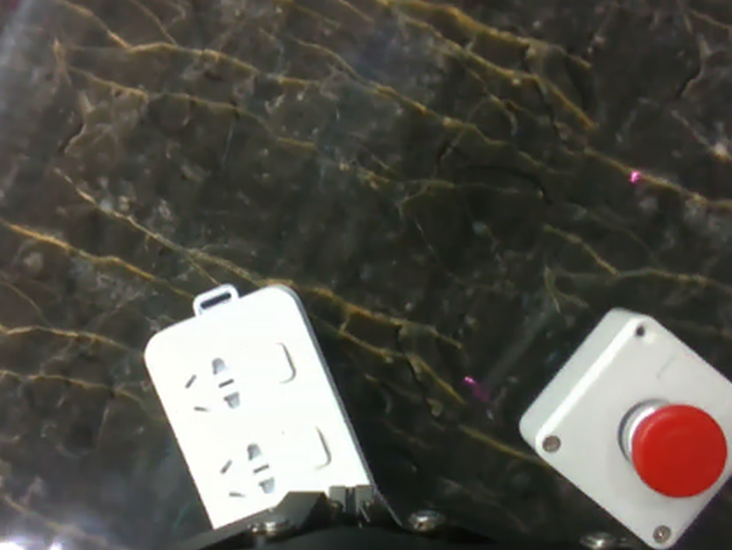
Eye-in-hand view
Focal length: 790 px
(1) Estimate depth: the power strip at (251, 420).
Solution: 35.6 centimetres
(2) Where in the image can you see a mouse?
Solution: Not in view
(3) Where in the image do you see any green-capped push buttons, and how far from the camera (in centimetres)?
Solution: Not found
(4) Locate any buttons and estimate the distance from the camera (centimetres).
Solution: (323, 447), 35.7 centimetres
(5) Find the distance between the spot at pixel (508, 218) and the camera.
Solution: 38.3 centimetres
